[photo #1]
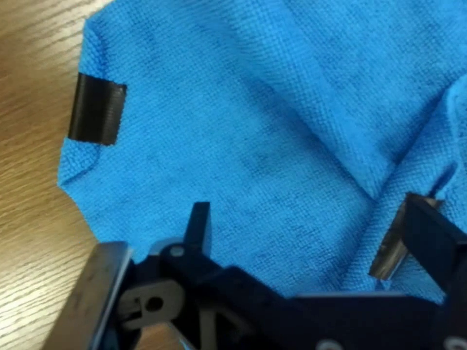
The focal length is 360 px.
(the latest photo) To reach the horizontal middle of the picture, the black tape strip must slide right.
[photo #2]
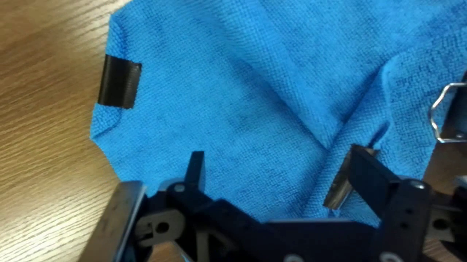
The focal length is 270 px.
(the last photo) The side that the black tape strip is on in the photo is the left.
